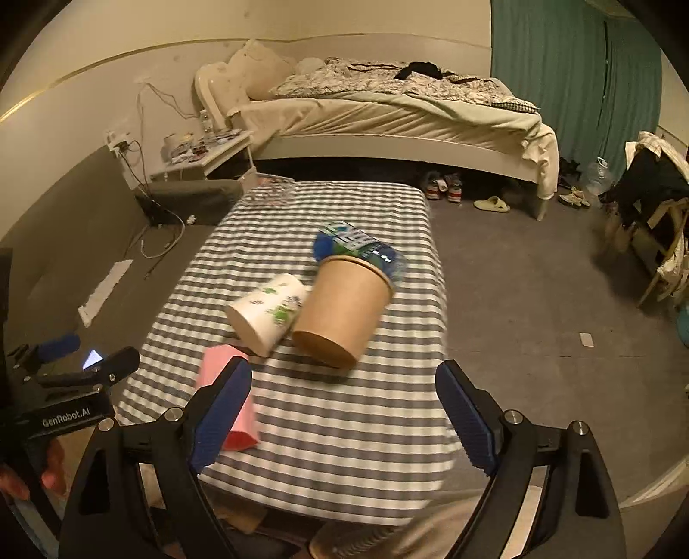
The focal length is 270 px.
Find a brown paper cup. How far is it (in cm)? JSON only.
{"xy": [336, 325], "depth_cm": 23.2}
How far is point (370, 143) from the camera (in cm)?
126.5
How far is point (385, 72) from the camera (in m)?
1.47
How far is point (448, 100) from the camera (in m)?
1.05
